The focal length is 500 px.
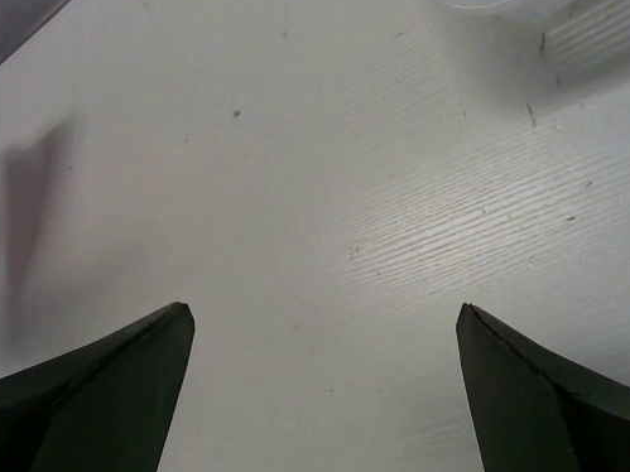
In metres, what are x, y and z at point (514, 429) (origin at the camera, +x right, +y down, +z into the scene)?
(0.041, 0.040, 0.098)

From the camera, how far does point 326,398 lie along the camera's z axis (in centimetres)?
35.0

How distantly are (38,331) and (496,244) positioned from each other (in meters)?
0.461

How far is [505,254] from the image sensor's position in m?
0.299

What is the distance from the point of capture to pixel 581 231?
11.00 inches

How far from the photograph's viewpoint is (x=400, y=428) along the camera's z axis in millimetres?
321

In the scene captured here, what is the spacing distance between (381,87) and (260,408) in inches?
10.00

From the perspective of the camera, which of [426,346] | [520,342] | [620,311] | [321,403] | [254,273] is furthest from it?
[254,273]

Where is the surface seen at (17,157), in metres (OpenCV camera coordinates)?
(-0.324, -0.085, 0.559)

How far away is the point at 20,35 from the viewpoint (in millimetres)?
589

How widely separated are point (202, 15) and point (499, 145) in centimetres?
28.4

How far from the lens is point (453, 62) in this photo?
0.328 meters

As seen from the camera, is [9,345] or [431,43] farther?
[9,345]

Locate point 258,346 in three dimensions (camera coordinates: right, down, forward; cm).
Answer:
(-4.4, 8.6, 38.2)

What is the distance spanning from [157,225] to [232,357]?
0.459 ft

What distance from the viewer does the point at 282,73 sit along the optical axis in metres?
0.395

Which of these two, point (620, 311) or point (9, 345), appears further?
point (9, 345)

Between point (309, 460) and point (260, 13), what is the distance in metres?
0.350

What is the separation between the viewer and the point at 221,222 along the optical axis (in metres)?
0.411

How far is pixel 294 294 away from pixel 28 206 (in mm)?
344

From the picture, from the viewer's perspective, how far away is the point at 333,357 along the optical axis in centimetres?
35.0

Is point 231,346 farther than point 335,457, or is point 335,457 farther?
point 231,346

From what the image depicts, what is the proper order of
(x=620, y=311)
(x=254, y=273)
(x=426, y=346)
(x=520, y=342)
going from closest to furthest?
(x=520, y=342)
(x=620, y=311)
(x=426, y=346)
(x=254, y=273)
